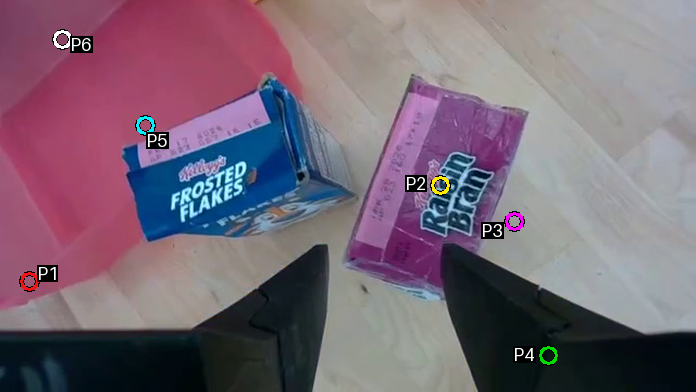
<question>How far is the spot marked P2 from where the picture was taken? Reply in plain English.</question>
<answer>From the viewpoint of this photo, the spot marked P2 is 12.0 centimeters away.</answer>
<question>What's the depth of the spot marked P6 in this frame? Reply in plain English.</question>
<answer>The distance between the lens and the spot marked P6 is 28.1 centimeters.</answer>
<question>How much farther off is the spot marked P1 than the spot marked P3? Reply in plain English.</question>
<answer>The spot marked P1 sits deeper in the scene than the spot marked P3, by 6.1 centimeters.</answer>
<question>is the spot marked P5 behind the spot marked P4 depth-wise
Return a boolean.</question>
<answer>True</answer>
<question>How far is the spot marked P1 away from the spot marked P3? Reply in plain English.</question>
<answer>A string stretched from the spot marked P1 to the spot marked P3 would measure 37.7 centimeters.</answer>
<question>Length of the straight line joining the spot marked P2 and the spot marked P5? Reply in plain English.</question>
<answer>The segment joining the spot marked P2 and the spot marked P5 has a length of 25.5 centimeters.</answer>
